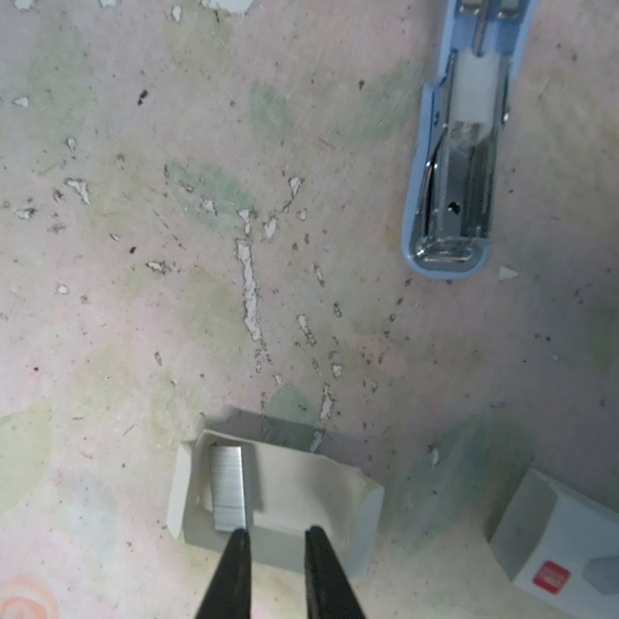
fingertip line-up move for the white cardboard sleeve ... Right by 4 inches / down by 1 inch.
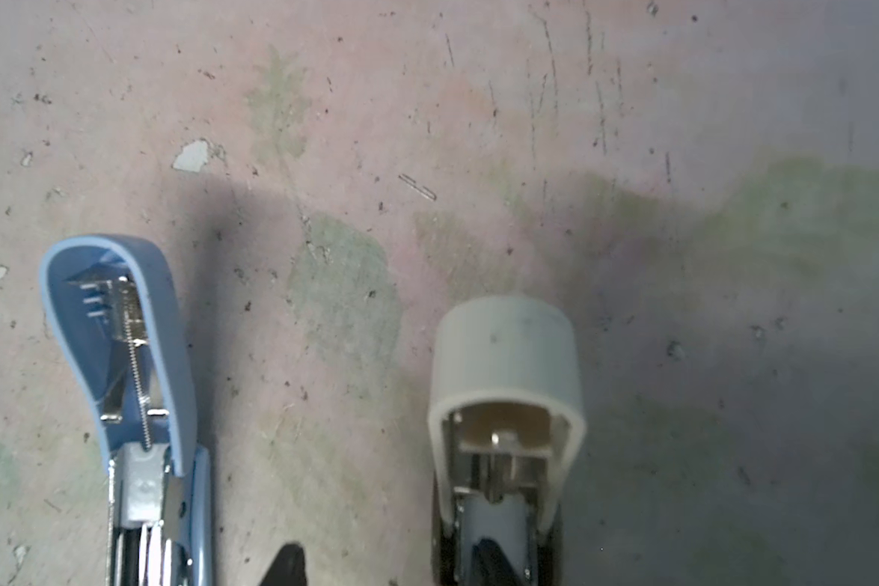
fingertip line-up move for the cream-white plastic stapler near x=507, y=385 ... Right by 1 inch / up by 2 inches.
